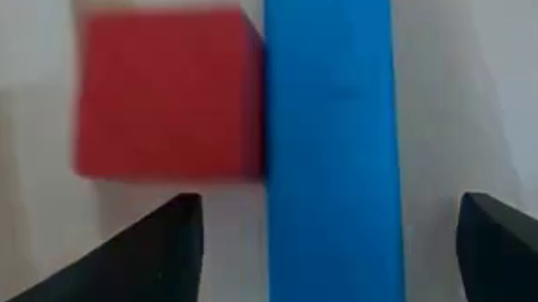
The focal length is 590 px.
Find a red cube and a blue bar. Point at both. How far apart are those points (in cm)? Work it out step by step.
Red cube: at (168, 93), depth ≈ 10.0 cm
Blue bar: at (328, 146), depth ≈ 10.8 cm
Difference across the image ≈ 2.9 cm
Depth difference = 10.8 − 10.0 = 0.8 cm
Distance = √(difference across the image² + depth difference²) = √(2.9² + 0.8²) = 3.0 cm
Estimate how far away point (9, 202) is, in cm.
13.6
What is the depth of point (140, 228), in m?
0.088
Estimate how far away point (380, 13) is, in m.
0.110
